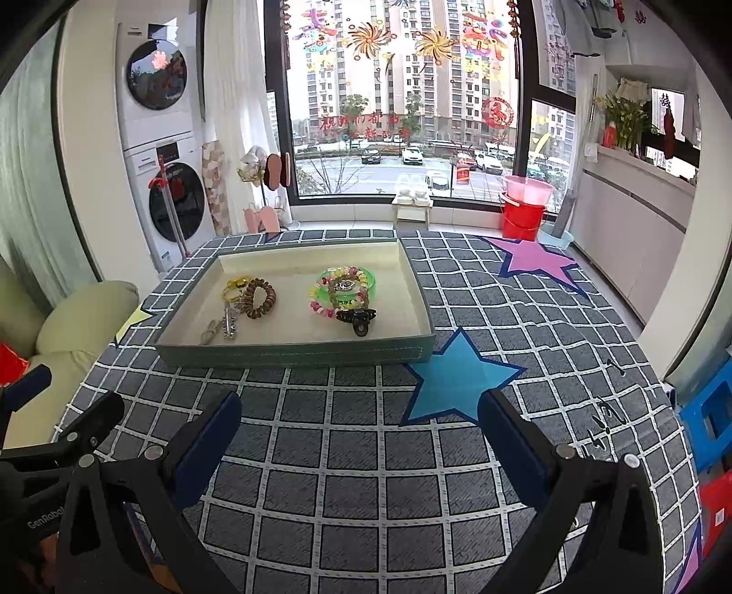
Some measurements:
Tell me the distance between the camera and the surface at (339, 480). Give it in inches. 6.9 inches.
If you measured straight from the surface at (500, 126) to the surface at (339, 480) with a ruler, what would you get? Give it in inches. 87.8 inches.
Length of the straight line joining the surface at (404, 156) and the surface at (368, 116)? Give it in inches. 15.7 inches.
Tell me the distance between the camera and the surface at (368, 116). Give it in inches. 65.1 inches.
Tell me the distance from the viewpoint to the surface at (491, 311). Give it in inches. 12.5 inches.
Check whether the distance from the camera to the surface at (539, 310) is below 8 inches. No.
